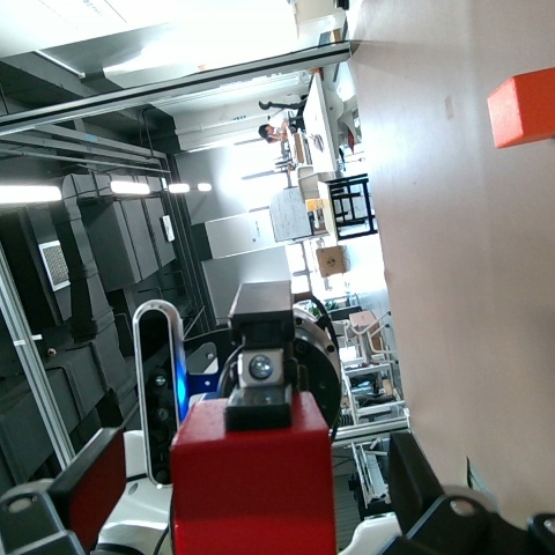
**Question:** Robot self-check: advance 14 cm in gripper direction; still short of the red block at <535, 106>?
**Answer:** Yes

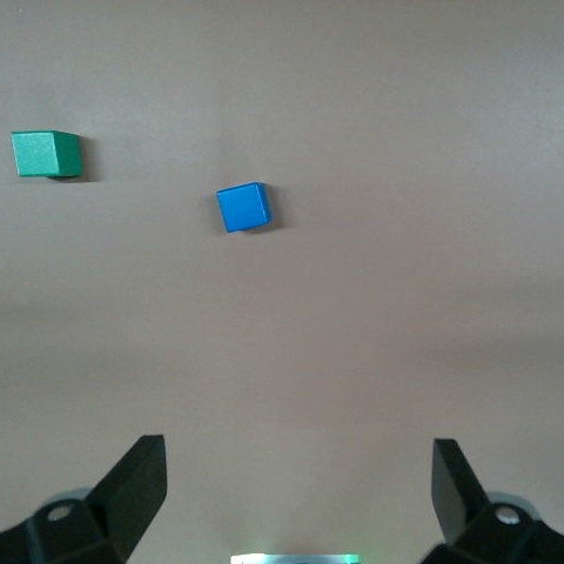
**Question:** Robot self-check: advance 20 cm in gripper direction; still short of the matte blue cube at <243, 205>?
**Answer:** Yes

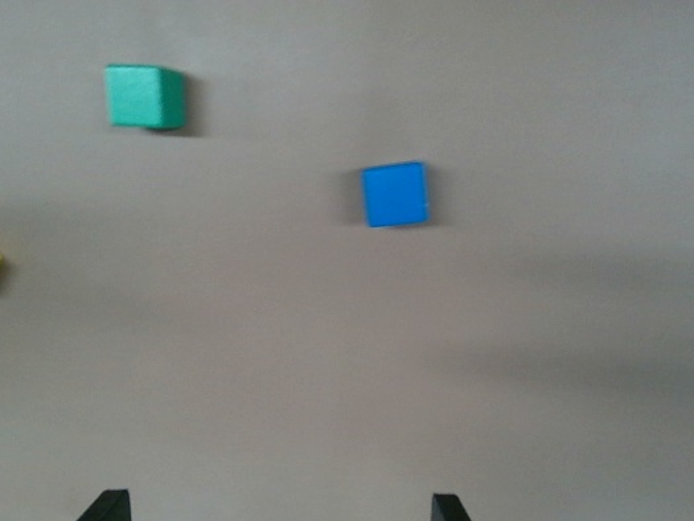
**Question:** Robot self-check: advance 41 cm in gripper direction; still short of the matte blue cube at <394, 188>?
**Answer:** No

